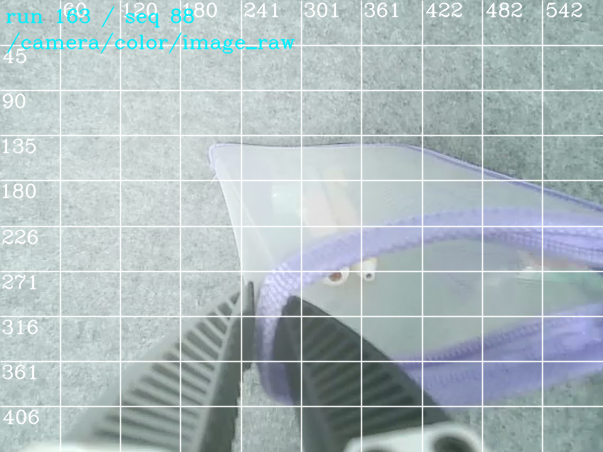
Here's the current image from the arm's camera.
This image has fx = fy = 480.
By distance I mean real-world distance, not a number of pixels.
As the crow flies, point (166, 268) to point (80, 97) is eleven centimetres.
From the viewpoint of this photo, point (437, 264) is twenty-seven centimetres away.
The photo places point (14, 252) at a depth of twenty-six centimetres.
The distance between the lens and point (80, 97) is twenty-six centimetres.
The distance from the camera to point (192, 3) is twenty-seven centimetres.
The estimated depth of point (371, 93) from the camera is twenty-nine centimetres.
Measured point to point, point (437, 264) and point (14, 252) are twenty-three centimetres apart.
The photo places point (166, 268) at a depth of twenty-seven centimetres.
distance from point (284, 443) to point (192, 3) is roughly twenty-six centimetres
